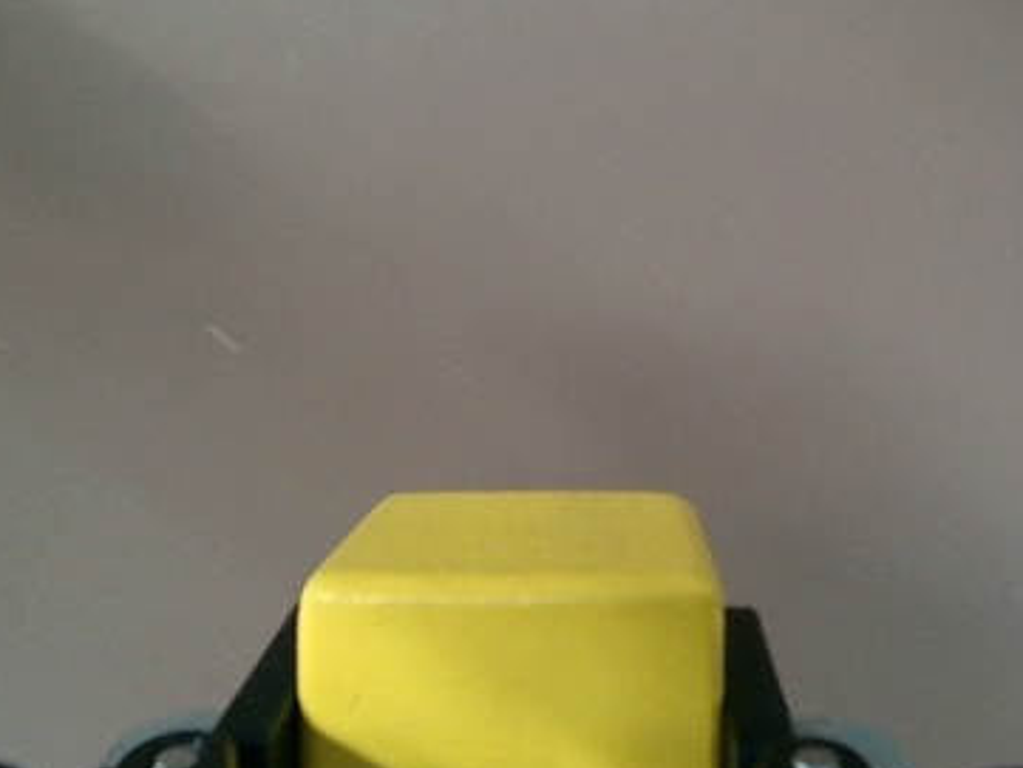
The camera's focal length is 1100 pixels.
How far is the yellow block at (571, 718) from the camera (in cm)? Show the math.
Actual size ≈ 4.9 cm
Edges: (307, 718), (718, 718)
Size in the image = 718 − 307 = 411 px
Distance from the camera = focal length × actual size / size in the image = 1100 × 4.9 / 411 = 13.1 cm
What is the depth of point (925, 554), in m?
0.470
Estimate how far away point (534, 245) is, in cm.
46.1
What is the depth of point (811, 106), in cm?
44.5
